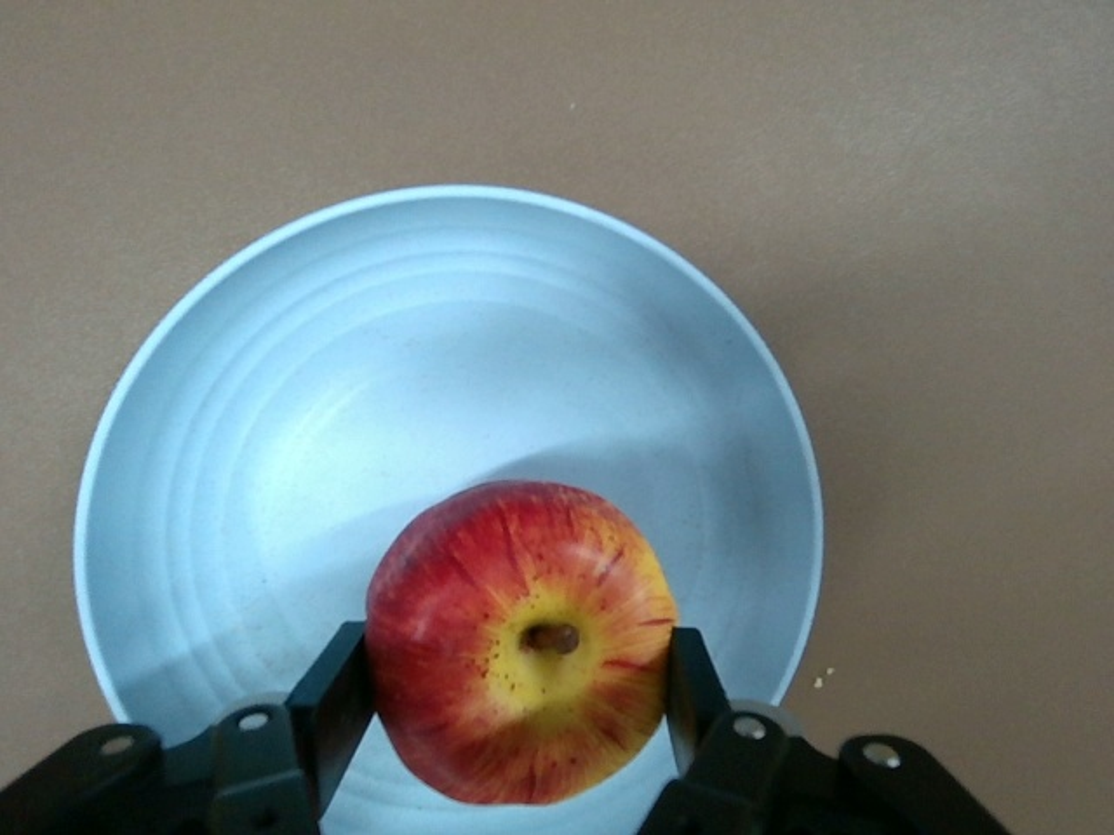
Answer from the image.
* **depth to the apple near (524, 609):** 13.5 cm
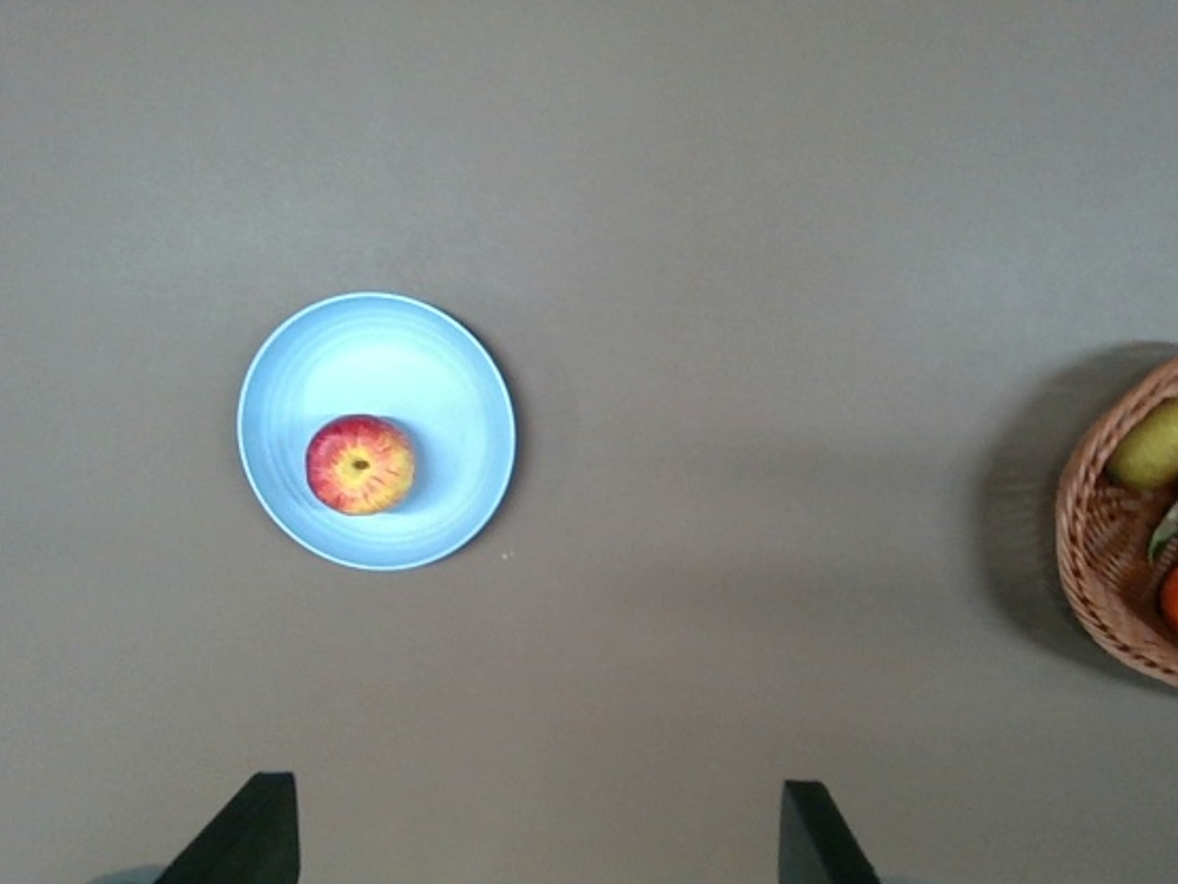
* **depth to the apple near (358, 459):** 55.0 cm
